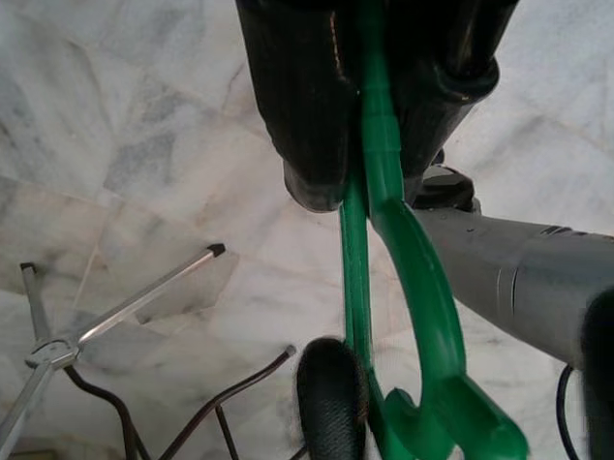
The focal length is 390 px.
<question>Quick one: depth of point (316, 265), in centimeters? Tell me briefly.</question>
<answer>Seen from the camera, point (316, 265) lies at a depth of 91.1 centimeters.</answer>
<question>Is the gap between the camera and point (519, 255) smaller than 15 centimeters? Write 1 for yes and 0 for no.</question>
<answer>0</answer>
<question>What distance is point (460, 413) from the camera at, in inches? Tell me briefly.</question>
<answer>Along the camera's viewing axis, point (460, 413) is 2.4 inches out.</answer>
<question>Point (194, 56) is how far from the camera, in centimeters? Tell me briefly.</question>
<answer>Point (194, 56) sits 70.6 centimeters from the camera.</answer>
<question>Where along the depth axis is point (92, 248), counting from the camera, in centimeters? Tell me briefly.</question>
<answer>From the lens, point (92, 248) is about 87.4 centimeters away.</answer>
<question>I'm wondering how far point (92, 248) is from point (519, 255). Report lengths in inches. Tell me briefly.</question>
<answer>The actual distance between point (519, 255) and point (92, 248) is close to 34.9 inches.</answer>
